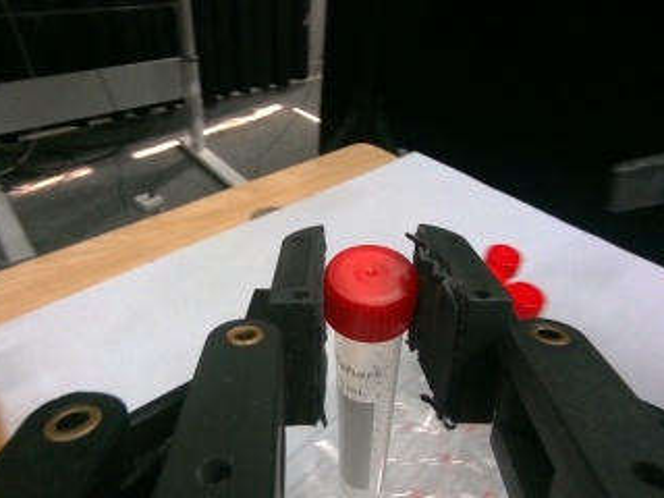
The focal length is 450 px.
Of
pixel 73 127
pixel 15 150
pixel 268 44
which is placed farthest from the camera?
pixel 268 44

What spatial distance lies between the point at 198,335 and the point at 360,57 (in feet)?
4.302

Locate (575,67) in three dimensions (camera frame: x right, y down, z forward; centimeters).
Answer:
(51.7, -38.5, 95.4)

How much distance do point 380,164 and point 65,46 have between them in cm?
165.1

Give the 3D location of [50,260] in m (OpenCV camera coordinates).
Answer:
(-0.281, 0.011, 0.445)

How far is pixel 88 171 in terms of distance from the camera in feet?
5.641

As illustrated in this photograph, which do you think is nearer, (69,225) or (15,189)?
(69,225)

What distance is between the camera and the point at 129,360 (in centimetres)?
33.6

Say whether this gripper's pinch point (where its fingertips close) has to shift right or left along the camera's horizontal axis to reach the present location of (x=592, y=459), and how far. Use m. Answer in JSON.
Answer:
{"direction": "right", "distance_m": 0.018}

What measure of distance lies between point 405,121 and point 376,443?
4.886 feet

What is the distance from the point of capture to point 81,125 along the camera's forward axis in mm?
1994

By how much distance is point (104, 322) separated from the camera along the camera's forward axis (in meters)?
0.362

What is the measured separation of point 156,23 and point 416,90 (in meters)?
1.228

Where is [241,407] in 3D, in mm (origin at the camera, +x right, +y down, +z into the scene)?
(-11, 19, 55)

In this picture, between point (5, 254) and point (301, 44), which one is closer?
point (5, 254)

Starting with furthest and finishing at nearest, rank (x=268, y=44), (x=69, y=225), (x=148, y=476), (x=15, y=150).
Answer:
(x=268, y=44) → (x=15, y=150) → (x=69, y=225) → (x=148, y=476)

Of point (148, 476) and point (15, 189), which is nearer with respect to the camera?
point (148, 476)

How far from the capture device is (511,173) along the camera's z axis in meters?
1.196

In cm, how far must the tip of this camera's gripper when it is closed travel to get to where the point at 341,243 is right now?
35.4

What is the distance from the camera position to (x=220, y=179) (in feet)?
5.607

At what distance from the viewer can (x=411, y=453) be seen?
223mm

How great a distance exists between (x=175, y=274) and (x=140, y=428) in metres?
0.370

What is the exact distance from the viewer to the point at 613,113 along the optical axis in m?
0.926

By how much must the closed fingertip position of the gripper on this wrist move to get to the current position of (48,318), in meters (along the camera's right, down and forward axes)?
(-0.238, 0.049, 0.247)

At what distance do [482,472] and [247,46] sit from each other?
2422 millimetres

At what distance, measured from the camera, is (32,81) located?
4.525 feet

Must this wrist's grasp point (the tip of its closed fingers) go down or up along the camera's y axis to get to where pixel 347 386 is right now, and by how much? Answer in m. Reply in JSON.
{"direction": "down", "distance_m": 0.024}
